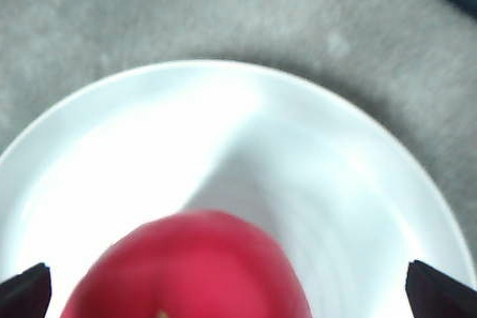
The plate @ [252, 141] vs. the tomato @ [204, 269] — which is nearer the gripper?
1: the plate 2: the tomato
2
